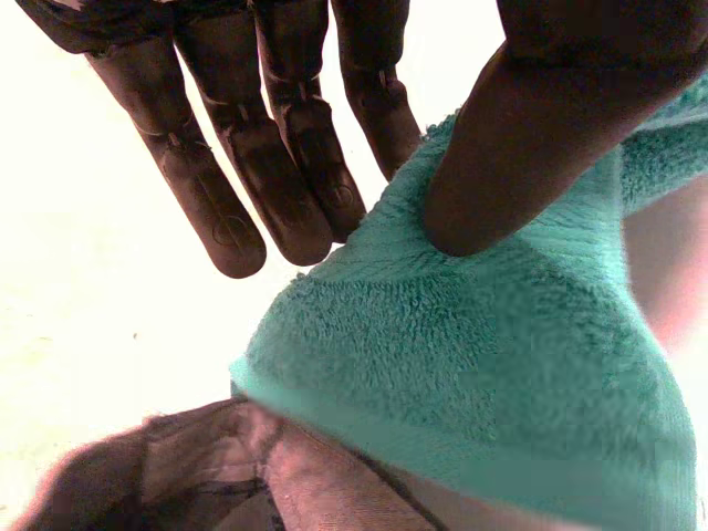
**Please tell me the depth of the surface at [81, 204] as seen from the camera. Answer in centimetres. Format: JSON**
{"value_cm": 53.5}

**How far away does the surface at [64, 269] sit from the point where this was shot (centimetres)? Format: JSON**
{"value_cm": 53.0}

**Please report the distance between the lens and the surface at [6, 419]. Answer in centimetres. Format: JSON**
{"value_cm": 51.0}

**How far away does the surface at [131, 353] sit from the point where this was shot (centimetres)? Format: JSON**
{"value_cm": 57.2}

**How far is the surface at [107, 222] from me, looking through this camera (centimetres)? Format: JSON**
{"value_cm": 55.0}

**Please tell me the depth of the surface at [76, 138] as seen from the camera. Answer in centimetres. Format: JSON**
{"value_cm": 52.8}

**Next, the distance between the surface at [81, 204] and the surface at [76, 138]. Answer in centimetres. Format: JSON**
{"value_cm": 8.0}

